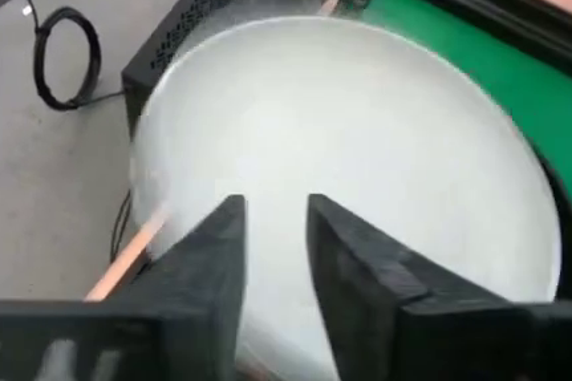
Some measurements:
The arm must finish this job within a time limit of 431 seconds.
How far away along the pointing direction is the white plate at <343, 169> from the gripper fingertips? Answer in centimetres. Tell me briefly.

Still 12.8 cm.

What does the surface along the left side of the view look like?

It is a plain grey surface, possibly a floor.

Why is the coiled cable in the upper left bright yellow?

The coiled cable is not yellow; it is black.

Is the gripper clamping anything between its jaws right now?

No, the jaws are apart

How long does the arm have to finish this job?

431 seconds

Left or right of the claw is the white plate at <343, 169>? Tell me briefly.

Right, I think.

